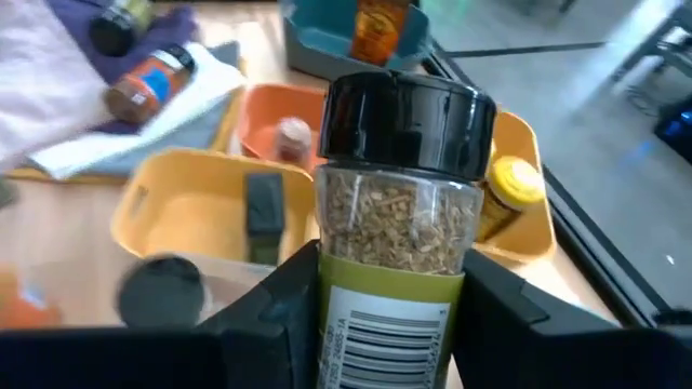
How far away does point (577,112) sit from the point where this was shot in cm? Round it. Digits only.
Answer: 225
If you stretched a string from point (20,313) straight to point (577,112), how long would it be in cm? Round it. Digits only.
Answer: 271
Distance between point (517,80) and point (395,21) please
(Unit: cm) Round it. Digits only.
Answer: 222
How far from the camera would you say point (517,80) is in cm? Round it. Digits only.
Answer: 233
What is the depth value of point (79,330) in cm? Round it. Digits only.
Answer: 4
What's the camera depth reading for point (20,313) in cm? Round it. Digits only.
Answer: 23
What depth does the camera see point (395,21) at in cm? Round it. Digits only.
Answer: 47
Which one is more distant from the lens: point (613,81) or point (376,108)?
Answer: point (613,81)
